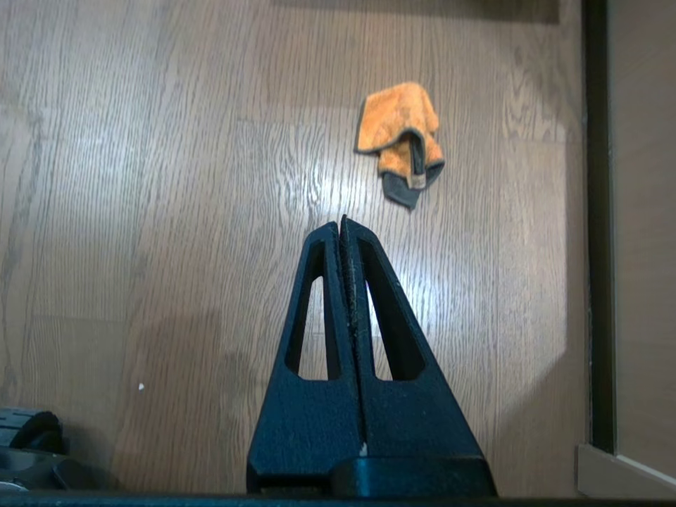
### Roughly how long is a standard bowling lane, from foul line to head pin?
About 18 metres (60 feet)

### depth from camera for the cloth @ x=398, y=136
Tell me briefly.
Roughly 618 mm from the viewpoint.

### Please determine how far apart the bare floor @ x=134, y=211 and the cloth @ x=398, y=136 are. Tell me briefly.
About 380 mm, straight-line.

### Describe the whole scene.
A black two-fingered gripper with its fingers closed points over a wood-grain floor. Beyond its tips lies a crumpled orange cloth with a dark edge. A dark strip and a plain brownish panel run along the right side, and part of a black object shows at the lower left.

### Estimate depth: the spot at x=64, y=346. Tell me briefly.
Roughly 583 mm.

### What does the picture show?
It shows a view past a closed black gripper towards an orange cloth on a wood-grain floor.

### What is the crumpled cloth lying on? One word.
Floor

